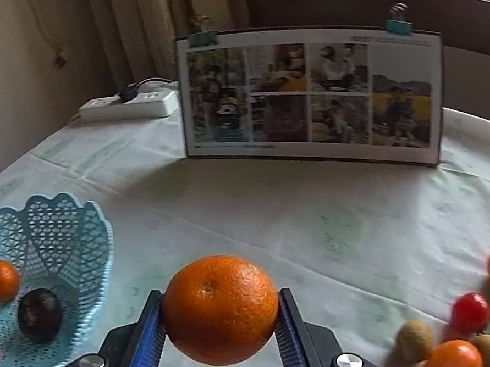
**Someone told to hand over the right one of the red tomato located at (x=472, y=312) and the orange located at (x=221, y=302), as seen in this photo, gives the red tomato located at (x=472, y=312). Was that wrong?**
no

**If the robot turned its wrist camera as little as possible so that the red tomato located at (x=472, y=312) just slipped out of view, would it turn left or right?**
left

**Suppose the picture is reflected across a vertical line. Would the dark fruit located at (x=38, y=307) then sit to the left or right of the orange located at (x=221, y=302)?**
right

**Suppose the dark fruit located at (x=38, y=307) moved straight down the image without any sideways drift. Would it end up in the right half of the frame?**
no

